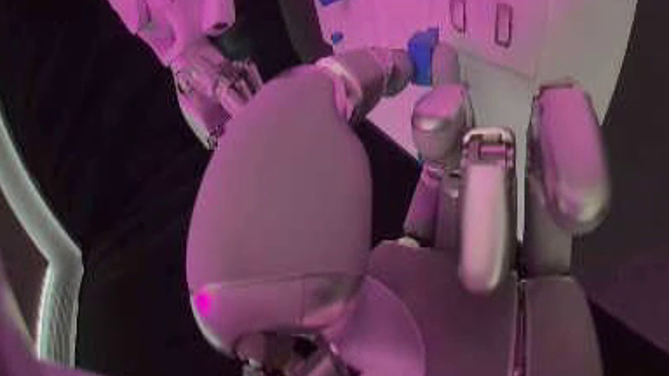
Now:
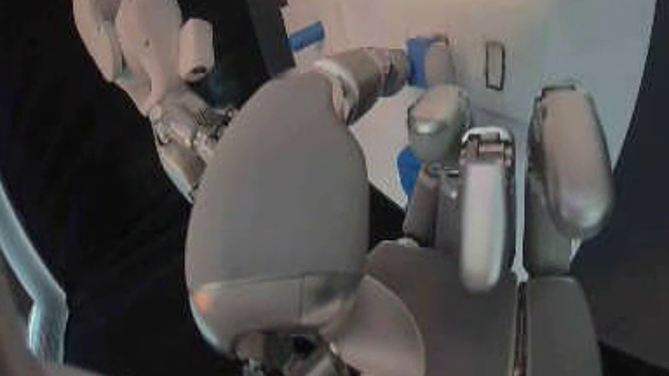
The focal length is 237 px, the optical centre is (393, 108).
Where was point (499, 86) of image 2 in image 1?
[506, 42]
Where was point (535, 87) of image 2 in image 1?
[537, 47]
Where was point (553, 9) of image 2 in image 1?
out of view
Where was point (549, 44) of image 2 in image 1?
[550, 10]
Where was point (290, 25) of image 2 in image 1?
out of view
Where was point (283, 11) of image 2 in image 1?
out of view
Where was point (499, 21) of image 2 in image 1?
out of view
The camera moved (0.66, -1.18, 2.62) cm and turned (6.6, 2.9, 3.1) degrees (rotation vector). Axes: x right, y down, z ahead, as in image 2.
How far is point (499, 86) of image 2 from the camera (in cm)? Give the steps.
Match in image 1: (506, 42)
Lens distortion: too large to triangulate
Estimated depth ~ 13.8 cm
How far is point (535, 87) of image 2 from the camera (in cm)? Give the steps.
Match in image 1: (537, 47)
Lens distortion: too large to triangulate
Estimated depth ~ 12.0 cm
